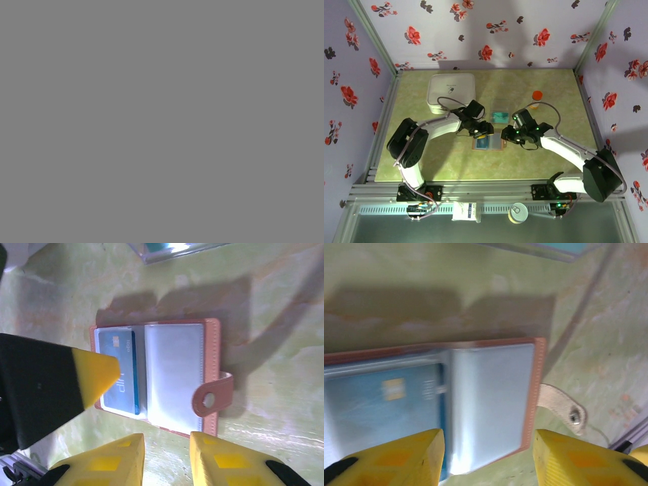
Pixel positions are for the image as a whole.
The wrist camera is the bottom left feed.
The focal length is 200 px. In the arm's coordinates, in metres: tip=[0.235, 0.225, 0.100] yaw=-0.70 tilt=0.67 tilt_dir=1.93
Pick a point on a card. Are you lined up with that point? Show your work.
Card: at (127, 382)
Where the gripper would land if lowered straight down: (198, 418)
Gap right in the picture: about -0.095 m
Gap up in the picture: about 0.006 m
Picture right, in the arm's axes = (cos(yaw), sin(yaw)) = (cos(-0.70), sin(-0.70)) = (0.765, -0.644)
Picture up, in the arm's axes = (-sin(yaw), cos(yaw)) = (0.644, 0.765)
Move = gap right * picture right + gap up * picture up = -0.095 * (0.765, -0.644) + 0.006 * (0.644, 0.765) = (-0.069, 0.066) m
Target = tip + move = (0.235, 0.225) + (-0.069, 0.066) = (0.166, 0.291) m
Length of the move = sqrt((-0.069)^2 + 0.066^2) = 0.095 m
Lined up (within 0.02 m)? 0.095 >= 0.02, so no
